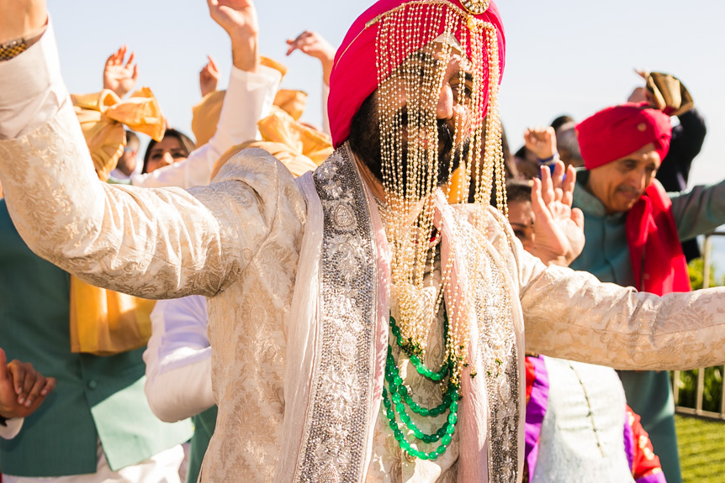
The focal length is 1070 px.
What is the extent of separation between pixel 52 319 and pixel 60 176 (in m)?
2.40

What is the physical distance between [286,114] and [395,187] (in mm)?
3353

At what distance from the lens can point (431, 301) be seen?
2062 mm

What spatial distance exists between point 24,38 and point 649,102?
137 inches

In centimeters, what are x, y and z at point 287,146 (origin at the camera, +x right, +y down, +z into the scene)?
(-30, -36, 421)

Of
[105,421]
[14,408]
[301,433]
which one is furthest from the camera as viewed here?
[105,421]

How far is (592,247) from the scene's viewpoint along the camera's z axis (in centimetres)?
411

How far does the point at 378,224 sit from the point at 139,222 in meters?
0.58

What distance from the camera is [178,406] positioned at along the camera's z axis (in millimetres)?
2602

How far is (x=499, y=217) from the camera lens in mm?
2232

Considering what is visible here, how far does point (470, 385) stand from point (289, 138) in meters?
2.59

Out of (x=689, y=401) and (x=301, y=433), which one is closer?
(x=301, y=433)

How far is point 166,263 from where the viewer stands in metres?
1.62

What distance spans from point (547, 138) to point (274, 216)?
9.53ft

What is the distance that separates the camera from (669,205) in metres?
4.33

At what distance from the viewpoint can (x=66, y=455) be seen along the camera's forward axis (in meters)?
3.54

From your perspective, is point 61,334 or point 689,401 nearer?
point 61,334

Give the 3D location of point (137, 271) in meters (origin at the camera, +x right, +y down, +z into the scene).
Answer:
(-0.33, 0.04, 1.56)

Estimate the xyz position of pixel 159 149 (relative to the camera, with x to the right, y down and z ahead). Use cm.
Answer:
(-127, -56, 668)

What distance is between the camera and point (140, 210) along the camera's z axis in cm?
157

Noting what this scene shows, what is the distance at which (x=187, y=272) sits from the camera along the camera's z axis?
5.52 ft

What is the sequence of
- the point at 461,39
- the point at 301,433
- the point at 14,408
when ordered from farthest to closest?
the point at 14,408, the point at 461,39, the point at 301,433

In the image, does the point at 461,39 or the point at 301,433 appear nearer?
the point at 301,433
